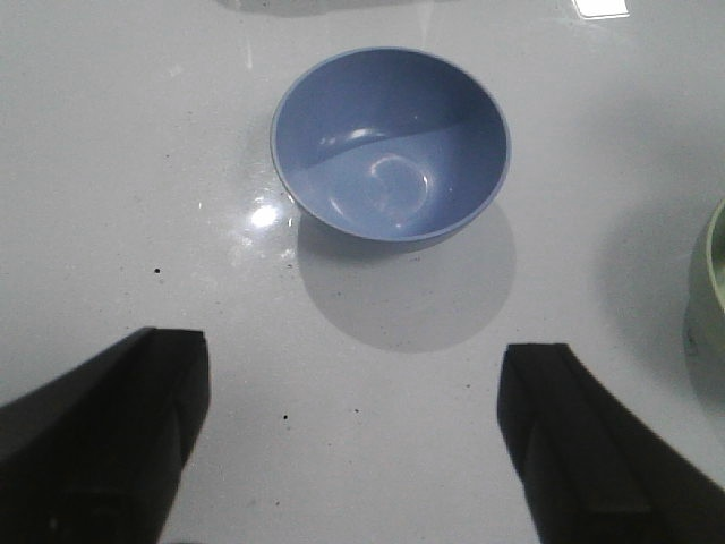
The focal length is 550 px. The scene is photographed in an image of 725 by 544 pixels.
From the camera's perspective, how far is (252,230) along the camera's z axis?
34.7cm

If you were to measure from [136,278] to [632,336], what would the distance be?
0.952 ft

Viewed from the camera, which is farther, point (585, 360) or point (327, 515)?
point (585, 360)

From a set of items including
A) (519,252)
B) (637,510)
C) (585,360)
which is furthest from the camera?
(519,252)

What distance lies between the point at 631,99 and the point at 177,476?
0.41 metres

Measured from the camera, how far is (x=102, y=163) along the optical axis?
36.7 centimetres

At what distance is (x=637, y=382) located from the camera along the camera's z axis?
0.31 metres

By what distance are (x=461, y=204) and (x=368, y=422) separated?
134 mm

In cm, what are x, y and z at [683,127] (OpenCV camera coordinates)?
(22.4, -8.4, 39.3)

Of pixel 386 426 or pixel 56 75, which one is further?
pixel 56 75

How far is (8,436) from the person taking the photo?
0.235 ft

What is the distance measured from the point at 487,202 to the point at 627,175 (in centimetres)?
14.0

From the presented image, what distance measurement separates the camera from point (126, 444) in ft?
0.25

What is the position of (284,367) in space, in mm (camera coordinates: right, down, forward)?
(-43, 67, 308)

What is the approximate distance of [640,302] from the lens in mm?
330

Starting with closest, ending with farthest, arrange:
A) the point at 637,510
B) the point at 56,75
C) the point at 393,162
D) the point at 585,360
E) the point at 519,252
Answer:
the point at 637,510, the point at 585,360, the point at 519,252, the point at 393,162, the point at 56,75

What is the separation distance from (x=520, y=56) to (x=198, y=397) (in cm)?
39.2

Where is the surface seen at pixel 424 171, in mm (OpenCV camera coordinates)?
(41, -50, 371)

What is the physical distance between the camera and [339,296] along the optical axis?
0.33 m

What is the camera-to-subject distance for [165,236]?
1.126ft

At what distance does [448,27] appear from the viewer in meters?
0.43

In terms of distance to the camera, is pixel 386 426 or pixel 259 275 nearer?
pixel 386 426

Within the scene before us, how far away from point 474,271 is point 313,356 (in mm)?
110
